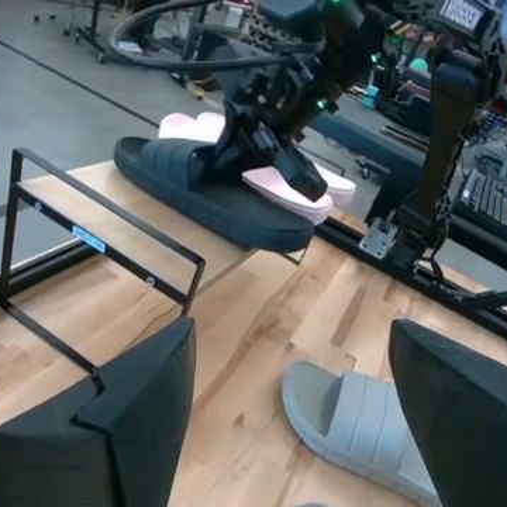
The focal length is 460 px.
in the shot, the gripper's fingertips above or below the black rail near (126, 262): below
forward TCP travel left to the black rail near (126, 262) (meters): 0.24
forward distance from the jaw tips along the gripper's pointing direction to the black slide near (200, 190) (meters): 0.34
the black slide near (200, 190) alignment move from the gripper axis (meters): left: 0.06; down: 0.03
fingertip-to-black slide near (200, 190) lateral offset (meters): left: 0.06
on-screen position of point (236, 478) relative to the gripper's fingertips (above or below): below
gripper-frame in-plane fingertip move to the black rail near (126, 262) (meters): left: 0.11; down: 0.07
